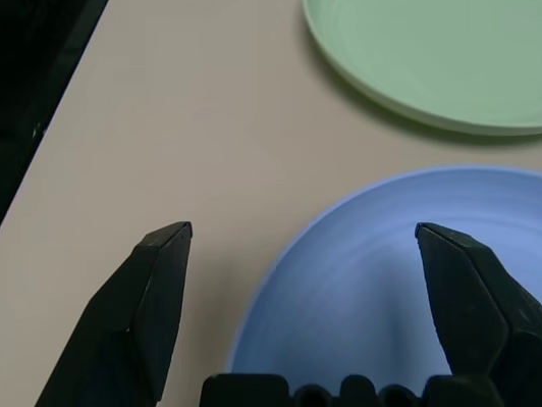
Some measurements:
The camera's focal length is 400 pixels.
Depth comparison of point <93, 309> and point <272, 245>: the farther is point <272, 245>.
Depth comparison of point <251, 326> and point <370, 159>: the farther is point <370, 159>.
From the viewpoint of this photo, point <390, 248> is 6.9 inches away.
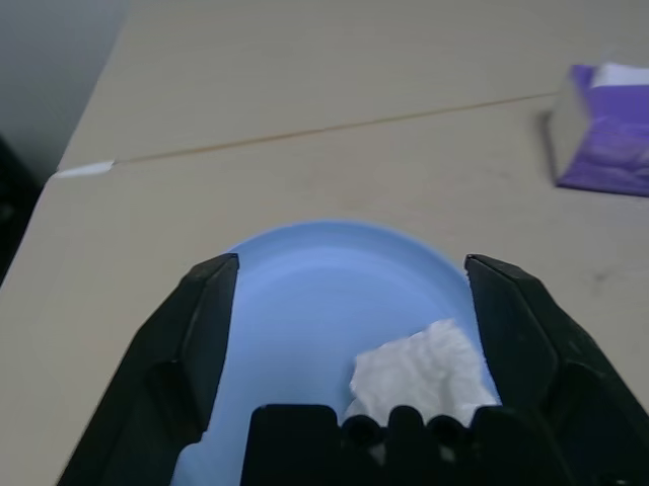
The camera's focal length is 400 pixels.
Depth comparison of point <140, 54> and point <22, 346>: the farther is point <140, 54>.
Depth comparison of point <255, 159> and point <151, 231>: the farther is point <255, 159>.
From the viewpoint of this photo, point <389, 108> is 16.5 inches away.
